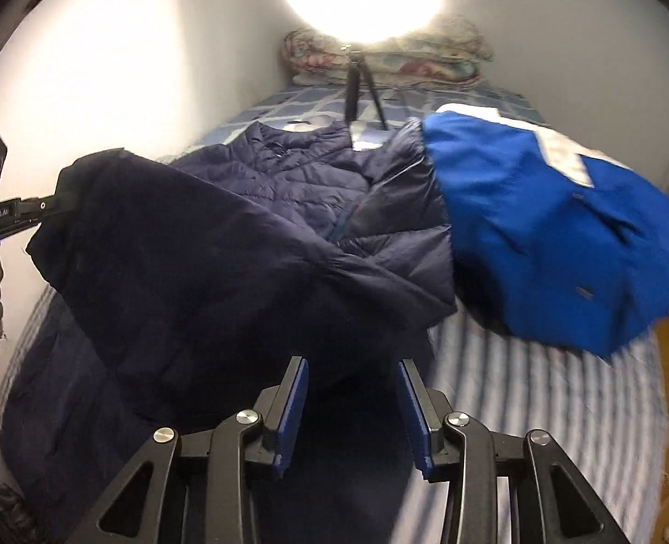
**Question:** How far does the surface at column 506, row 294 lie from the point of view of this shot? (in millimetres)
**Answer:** 192 mm

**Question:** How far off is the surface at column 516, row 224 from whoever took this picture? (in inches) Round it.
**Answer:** 7 in

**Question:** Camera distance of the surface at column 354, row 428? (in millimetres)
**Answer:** 160 mm

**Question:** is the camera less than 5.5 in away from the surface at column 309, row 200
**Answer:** No

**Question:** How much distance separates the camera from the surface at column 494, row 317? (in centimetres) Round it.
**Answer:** 23 cm

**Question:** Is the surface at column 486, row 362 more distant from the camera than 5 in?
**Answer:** Yes

